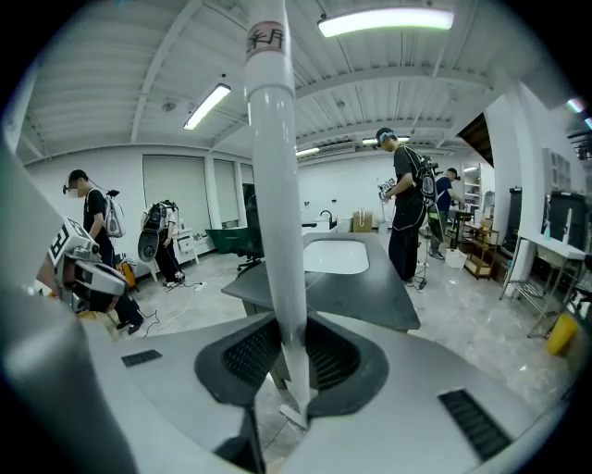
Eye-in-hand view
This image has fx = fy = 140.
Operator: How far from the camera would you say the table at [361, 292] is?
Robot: Somewhere near 0.31 m.
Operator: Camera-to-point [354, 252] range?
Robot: Roughly 0.62 m from the viewpoint.
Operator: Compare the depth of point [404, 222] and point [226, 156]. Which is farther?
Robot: The farther one is point [226, 156].
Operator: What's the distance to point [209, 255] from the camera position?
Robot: Depth: 3.14 m.
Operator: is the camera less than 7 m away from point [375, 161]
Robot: yes
